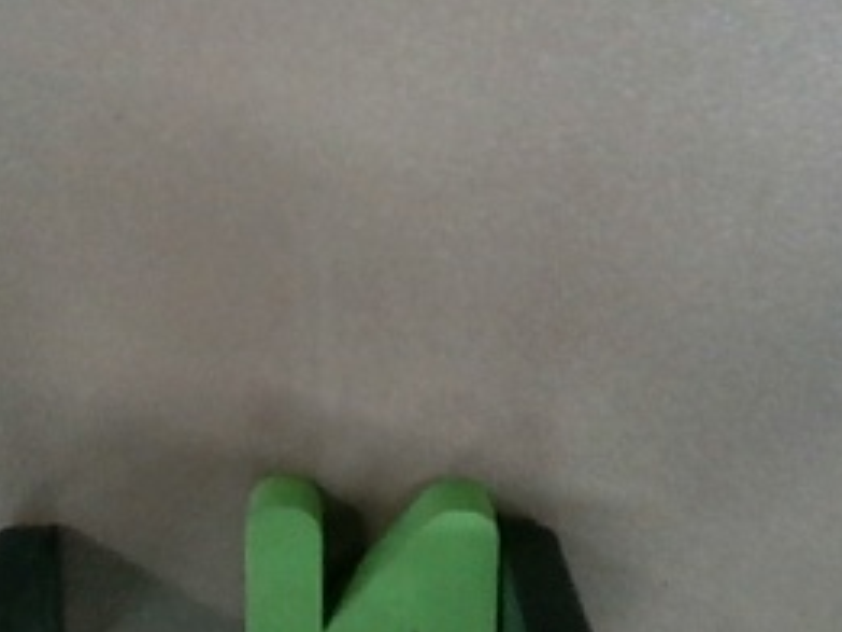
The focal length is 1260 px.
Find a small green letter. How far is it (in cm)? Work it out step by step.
Position in the image: (424, 588)
Opposite edges: (248, 615), (496, 619)
Size in pixels = sqrt((496 - 248)^2 + (619 - 615)^2) = 248 px
Physical size: about 2.8 cm
Depth = focal length * physical size / size in pixels = 1260 * 2.8 / 248 = 14.2 cm
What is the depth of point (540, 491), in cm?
14.9
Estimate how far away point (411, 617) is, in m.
0.14
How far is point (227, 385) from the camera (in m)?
0.15
